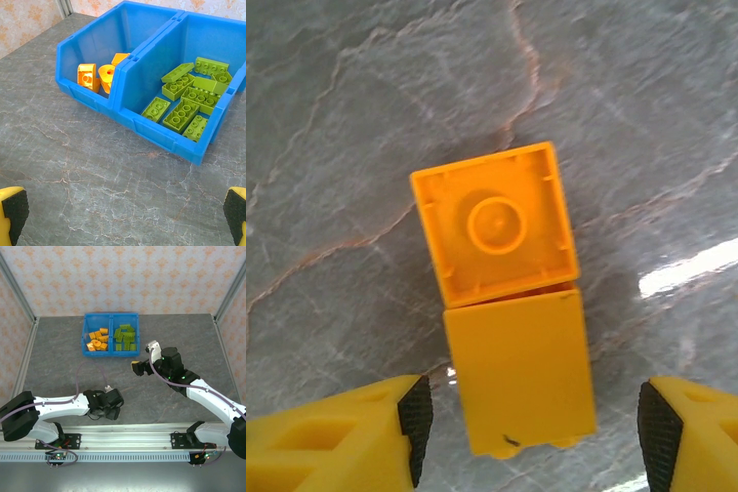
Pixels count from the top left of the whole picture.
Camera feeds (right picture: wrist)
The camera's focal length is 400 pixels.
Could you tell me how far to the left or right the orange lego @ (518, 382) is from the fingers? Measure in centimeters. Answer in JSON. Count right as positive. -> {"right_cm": -0.4}
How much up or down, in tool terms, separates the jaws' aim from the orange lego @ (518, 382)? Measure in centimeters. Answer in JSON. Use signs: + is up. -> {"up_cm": 0.3}
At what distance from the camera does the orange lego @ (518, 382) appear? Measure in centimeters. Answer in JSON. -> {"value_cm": 9.4}
